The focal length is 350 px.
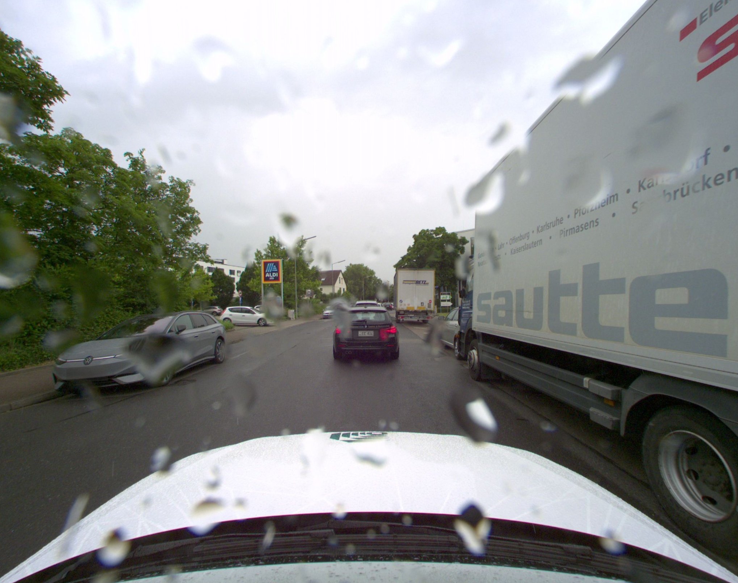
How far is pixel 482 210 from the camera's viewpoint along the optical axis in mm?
6385

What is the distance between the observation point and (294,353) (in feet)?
35.5

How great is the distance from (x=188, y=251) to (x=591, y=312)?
18.4m

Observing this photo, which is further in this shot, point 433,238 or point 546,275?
point 433,238

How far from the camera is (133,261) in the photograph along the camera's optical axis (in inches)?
508

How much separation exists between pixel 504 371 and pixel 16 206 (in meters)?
14.1

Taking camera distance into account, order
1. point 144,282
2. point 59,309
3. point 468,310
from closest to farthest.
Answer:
1. point 468,310
2. point 59,309
3. point 144,282

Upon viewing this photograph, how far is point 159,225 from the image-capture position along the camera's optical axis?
13.0 metres

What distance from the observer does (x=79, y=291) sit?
1010 centimetres

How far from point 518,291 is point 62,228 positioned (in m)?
15.4

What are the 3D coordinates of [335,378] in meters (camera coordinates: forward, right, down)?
(8.42, -0.82, 2.09)

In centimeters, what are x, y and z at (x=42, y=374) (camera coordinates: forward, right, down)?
(790, -772, 195)

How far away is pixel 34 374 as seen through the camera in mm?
7961

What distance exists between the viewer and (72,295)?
10.0m

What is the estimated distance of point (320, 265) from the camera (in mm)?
56639

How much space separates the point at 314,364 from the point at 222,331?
11.3 ft

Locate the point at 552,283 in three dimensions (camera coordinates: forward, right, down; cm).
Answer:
(390, 198, -8)

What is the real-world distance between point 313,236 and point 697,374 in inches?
1468

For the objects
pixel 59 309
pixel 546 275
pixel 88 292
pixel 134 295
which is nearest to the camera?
pixel 546 275

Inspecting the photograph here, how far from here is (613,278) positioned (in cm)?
297

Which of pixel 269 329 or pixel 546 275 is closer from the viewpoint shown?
pixel 546 275

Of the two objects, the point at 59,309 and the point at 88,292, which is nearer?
the point at 59,309

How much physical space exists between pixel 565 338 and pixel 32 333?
11908 mm
